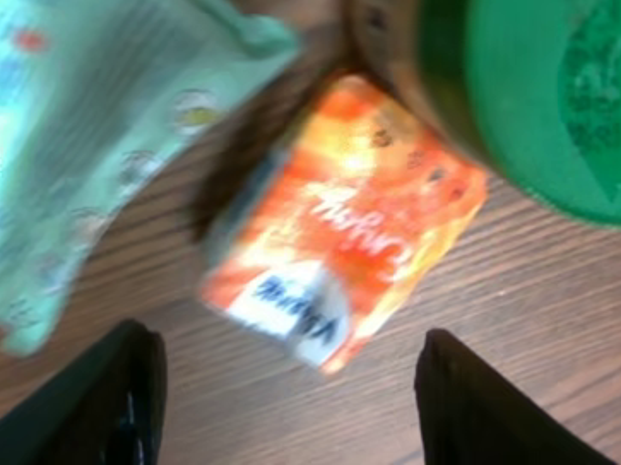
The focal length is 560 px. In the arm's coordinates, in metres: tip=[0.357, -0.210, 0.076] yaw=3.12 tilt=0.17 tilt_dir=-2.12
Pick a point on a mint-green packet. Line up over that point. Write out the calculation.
Mint-green packet: at (76, 57)
Spot straight below the gripper: (265, 221)
Offset right in the image ≈ -0.044 m
Offset up in the image ≈ 0.044 m
Image right, in the arm's axes = (cos(yaw), sin(yaw)) = (cos(3.12), sin(3.12)) = (-1.000, 0.022)
Image up, in the arm's axes = (-sin(yaw), cos(yaw)) = (-0.022, -1.000)
Move = offset right · image right + offset up · image up = -0.044 · (-1.000, 0.022) + 0.044 · (-0.022, -1.000) = (0.043, -0.045) m
New position = tip + move = (0.357, -0.210) + (0.043, -0.045) = (0.400, -0.255) m
Length of the move = √(0.043² + (-0.045)²) = 0.062 m
Lined up before the move (within 0.02 m)? 0.062 ≥ 0.02, so no
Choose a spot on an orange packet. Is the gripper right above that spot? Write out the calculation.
Orange packet: at (354, 209)
Spot straight below the gripper: (265, 221)
Offset right in the image ≈ 0.024 m
Offset up in the image ≈ 0.004 m
Image right, in the arm's axes = (cos(yaw), sin(yaw)) = (cos(3.12), sin(3.12)) = (-1.000, 0.022)
Image up, in the arm's axes = (-sin(yaw), cos(yaw)) = (-0.022, -1.000)
Move = offset right · image right + offset up · image up = 0.024 · (-1.000, 0.022) + 0.004 · (-0.022, -1.000) = (-0.024, -0.003) m
New position = tip + move = (0.357, -0.210) + (-0.024, -0.003) = (0.333, -0.213) m
Length of the move = √((-0.024)² + (-0.003)²) = 0.024 m
Lined up (within 0.02 m)? 0.024 ≥ 0.02, so no
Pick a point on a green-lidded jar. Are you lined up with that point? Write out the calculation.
Green-lidded jar: at (589, 5)
Spot straight below the gripper: (265, 221)
Offset right in the image ≈ 0.043 m
Offset up in the image ≈ 0.058 m
Image right, in the arm's axes = (cos(yaw), sin(yaw)) = (cos(3.12), sin(3.12)) = (-1.000, 0.022)
Image up, in the arm's axes = (-sin(yaw), cos(yaw)) = (-0.022, -1.000)
Move = offset right · image right + offset up · image up = 0.043 · (-1.000, 0.022) + 0.058 · (-0.022, -1.000) = (-0.044, -0.057) m
New position = tip + move = (0.357, -0.210) + (-0.044, -0.057) = (0.313, -0.267) m
Length of the move = √((-0.044)² + (-0.057)²) = 0.072 m
Lined up (within 0.02 m)? 0.072 ≥ 0.02, so no
